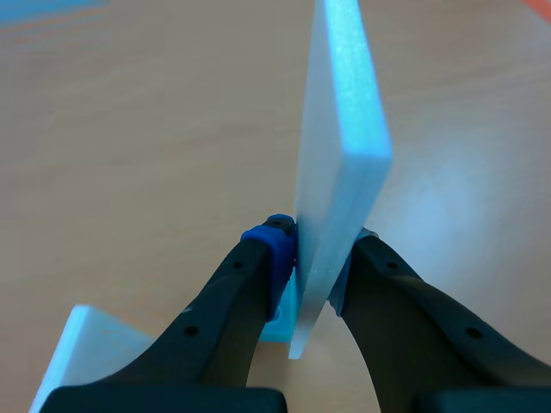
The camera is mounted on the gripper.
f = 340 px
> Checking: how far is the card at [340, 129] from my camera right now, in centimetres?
5.5 centimetres.
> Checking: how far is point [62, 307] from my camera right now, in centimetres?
20.0 centimetres.
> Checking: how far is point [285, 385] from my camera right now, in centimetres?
16.5 centimetres.
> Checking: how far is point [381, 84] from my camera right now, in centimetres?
26.3 centimetres.
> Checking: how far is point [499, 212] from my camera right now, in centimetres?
19.8 centimetres.
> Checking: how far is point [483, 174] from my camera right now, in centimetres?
21.2 centimetres.
